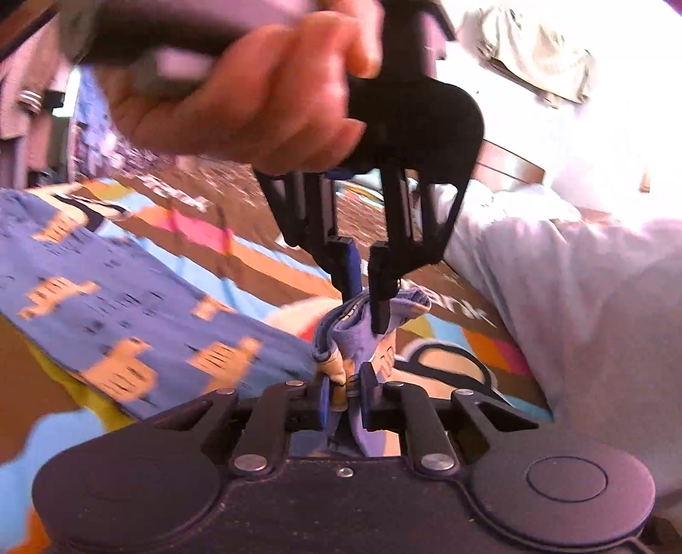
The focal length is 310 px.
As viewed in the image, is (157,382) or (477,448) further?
(157,382)

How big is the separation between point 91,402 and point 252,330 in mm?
178

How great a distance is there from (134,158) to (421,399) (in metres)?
1.308

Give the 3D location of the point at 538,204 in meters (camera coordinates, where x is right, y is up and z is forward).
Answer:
(0.852, 0.392, 1.175)

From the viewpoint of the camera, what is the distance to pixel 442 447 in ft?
0.197

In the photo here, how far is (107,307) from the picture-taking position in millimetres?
229

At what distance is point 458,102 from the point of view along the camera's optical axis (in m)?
0.093

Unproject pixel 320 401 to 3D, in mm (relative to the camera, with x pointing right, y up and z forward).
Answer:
(-7, -32, 92)

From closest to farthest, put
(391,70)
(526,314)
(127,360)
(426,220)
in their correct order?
(391,70) < (426,220) < (127,360) < (526,314)

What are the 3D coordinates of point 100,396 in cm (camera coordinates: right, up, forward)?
(-15.3, -6.5, 14.8)

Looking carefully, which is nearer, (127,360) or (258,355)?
(127,360)

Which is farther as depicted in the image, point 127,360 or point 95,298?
point 95,298

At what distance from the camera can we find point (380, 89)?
10.3 centimetres

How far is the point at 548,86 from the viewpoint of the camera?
4.358ft

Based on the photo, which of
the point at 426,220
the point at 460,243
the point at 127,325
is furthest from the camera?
the point at 460,243

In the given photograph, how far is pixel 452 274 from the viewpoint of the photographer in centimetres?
71.3

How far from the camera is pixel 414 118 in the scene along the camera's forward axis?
0.105 meters

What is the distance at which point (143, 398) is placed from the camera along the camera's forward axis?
16.9 centimetres

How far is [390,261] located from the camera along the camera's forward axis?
151mm

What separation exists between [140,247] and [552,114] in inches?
89.39

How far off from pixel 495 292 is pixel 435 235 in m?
0.491

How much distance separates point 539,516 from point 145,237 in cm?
49.7

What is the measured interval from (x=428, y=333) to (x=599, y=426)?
0.879 feet
